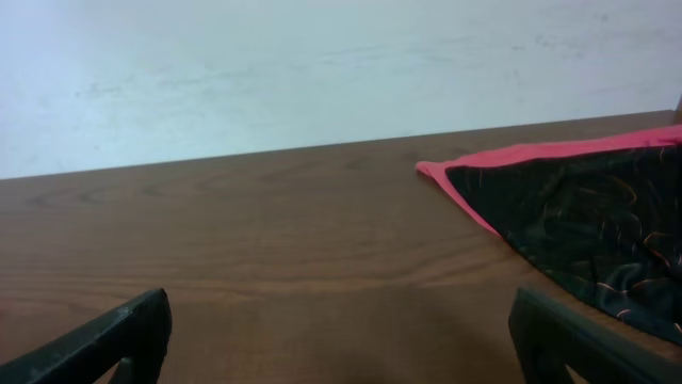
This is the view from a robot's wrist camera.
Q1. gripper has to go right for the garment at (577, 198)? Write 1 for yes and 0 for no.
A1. 1

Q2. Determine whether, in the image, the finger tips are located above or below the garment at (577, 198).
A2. below

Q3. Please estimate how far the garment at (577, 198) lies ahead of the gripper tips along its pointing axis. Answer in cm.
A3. about 28.0 centimeters

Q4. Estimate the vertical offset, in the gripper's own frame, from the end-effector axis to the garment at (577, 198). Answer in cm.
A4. 9.9 centimeters down

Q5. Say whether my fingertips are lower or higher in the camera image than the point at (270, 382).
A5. higher

